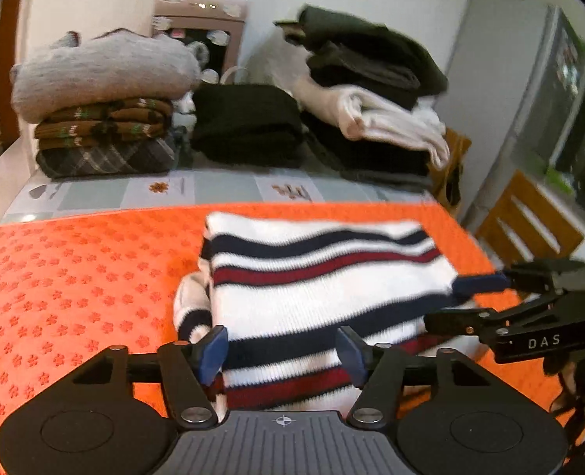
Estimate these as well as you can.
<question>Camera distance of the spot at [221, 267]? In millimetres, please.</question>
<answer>About 195 mm.</answer>
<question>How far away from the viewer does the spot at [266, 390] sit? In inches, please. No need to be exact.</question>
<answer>Approximately 6 in.</answer>
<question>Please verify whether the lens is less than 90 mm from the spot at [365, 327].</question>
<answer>no</answer>
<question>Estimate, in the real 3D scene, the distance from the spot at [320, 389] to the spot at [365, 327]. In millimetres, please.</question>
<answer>Around 55 mm, point to point.</answer>
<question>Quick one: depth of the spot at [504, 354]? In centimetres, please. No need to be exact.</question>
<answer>Close to 13 cm.</answer>
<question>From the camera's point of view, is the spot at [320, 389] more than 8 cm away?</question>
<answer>yes</answer>
